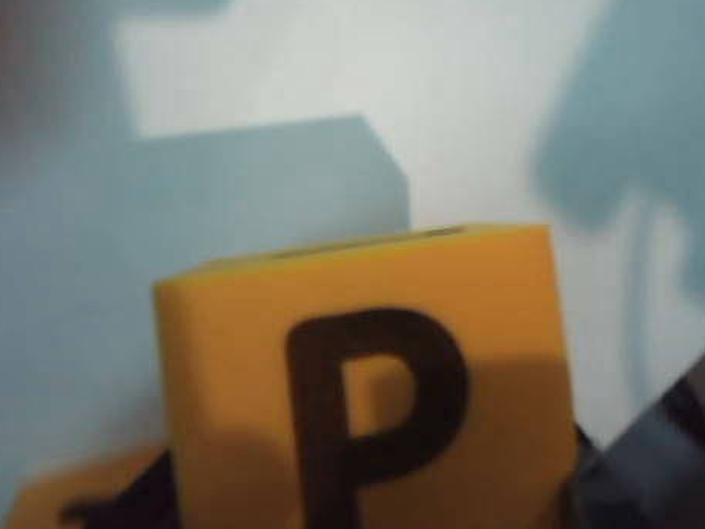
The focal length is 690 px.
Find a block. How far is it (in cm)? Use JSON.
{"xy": [370, 385], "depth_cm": 8.8}
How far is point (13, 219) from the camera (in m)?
0.147
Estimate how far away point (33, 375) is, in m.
0.154
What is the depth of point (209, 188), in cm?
15.9
